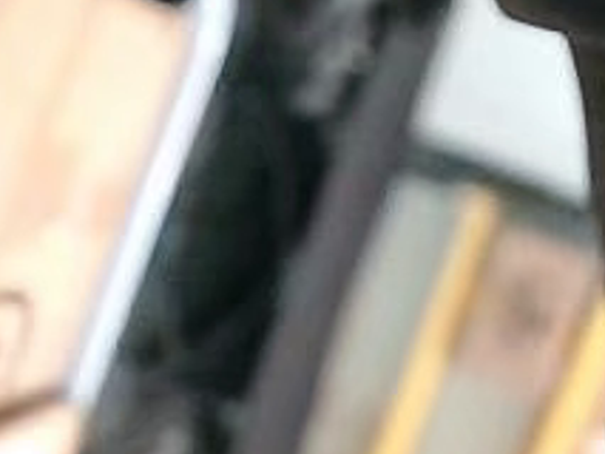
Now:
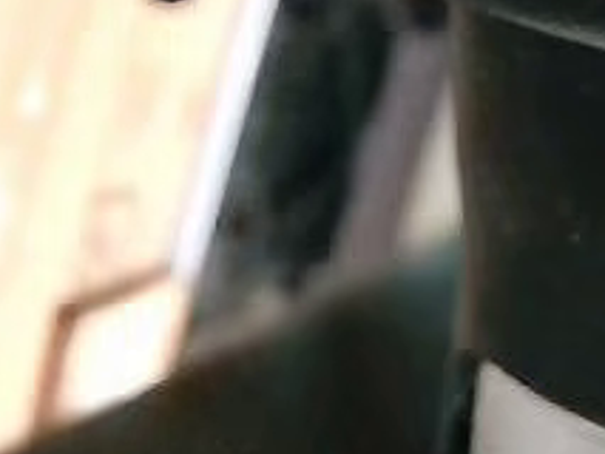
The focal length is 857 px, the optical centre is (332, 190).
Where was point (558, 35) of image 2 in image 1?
on the gripper
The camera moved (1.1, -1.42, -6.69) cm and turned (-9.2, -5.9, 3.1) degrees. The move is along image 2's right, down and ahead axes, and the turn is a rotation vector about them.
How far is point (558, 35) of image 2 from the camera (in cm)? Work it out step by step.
Match in image 1: it moves with the camera, so can't triangulate
Depth ≈ 6.0 cm
